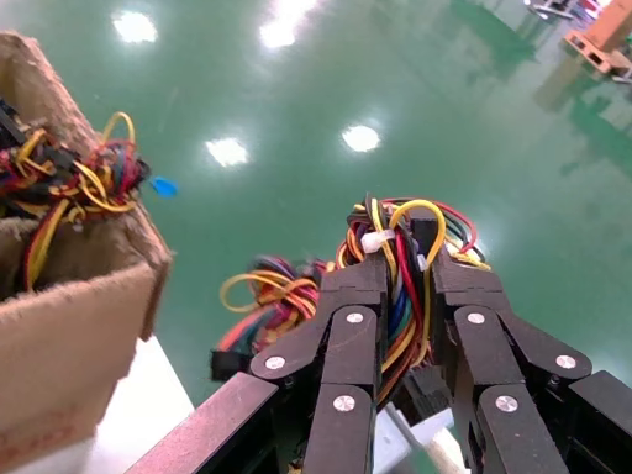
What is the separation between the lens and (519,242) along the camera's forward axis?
2.517 metres

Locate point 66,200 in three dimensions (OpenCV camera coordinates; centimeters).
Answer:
(-16.7, -2.4, 38.0)

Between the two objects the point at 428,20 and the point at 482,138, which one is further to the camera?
the point at 428,20

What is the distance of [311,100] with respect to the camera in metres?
2.646

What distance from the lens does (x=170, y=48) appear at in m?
2.420

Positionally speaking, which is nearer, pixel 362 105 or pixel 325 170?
pixel 325 170

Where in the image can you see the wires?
[396,241]

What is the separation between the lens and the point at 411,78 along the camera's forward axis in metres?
3.310

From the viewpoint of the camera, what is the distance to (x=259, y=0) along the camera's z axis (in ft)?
10.075

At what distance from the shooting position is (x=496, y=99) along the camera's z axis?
3.579 metres

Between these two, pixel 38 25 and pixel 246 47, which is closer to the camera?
pixel 38 25

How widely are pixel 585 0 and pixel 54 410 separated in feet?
20.050

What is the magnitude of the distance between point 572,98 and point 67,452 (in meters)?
4.435

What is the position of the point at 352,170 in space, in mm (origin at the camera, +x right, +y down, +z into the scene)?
(169, -295, 2412)

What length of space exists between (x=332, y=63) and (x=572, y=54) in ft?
9.888

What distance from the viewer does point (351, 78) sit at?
117.05 inches

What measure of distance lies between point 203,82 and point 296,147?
48.5cm

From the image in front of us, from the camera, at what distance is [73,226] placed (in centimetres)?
39.4
